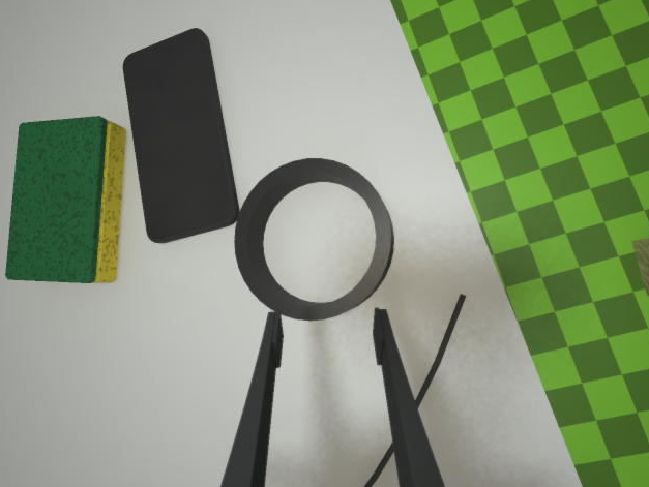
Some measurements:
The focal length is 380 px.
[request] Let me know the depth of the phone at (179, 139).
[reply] The distance between the camera and the phone at (179, 139) comes out to 0.260 m.
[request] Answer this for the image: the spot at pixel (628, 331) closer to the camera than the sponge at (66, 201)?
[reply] yes
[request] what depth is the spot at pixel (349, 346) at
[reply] The spot at pixel (349, 346) appears at a camera distance of 0.228 m.
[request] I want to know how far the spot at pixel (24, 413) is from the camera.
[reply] The spot at pixel (24, 413) sits 0.285 m from the camera.
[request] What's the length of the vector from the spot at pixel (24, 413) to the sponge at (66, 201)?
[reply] A straight line from the spot at pixel (24, 413) to the sponge at (66, 201) would be 0.166 m long.
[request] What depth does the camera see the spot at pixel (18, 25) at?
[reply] Seen from the camera, the spot at pixel (18, 25) lies at a depth of 0.319 m.
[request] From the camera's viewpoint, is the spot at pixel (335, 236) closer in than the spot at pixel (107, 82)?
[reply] yes
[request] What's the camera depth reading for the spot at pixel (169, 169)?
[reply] The camera is separated from the spot at pixel (169, 169) by 0.260 m.
